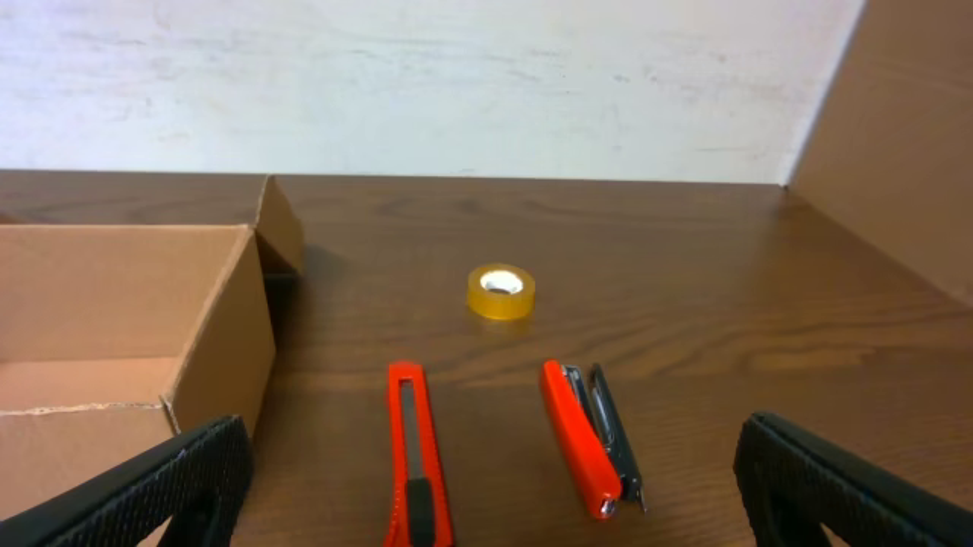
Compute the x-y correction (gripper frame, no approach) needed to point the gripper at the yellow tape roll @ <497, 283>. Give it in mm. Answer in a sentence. The in-plane displacement from the gripper axis to the yellow tape roll @ <497, 283> amounts to 11 millimetres right and 111 millimetres down.
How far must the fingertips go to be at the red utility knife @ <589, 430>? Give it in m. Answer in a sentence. From the fingertips, the distance to the red utility knife @ <589, 430> comes to 0.204 metres.
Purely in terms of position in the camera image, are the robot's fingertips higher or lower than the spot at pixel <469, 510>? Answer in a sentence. The robot's fingertips are higher in the camera image.
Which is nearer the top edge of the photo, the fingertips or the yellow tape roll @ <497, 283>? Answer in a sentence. The yellow tape roll @ <497, 283> is nearer the top of the photo than the fingertips.
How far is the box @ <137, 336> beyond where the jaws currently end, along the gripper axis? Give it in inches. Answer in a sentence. For the fingertips to be even with the box @ <137, 336>, the arm must advance 7.7 inches.
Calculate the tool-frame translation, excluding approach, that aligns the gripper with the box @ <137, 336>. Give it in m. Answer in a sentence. The in-plane displacement from the gripper axis to the box @ <137, 336> amounts to 0.223 metres left and 0.098 metres down.
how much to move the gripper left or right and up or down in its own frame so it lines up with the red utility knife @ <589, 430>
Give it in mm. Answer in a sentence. To center the red utility knife @ <589, 430> on the tool axis, the gripper moves 60 millimetres right and 128 millimetres down.
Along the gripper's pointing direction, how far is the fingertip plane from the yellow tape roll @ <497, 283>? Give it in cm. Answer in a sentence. The axial distance from the jaws to the yellow tape roll @ <497, 283> is 30.3 centimetres.
